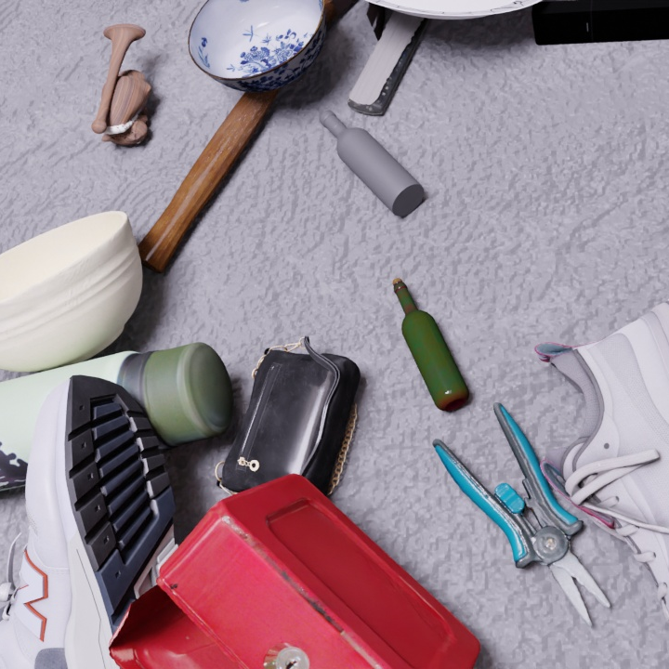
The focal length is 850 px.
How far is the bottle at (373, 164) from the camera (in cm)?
65.8
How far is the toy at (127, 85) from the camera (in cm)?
72.4
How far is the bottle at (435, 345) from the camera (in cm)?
58.9
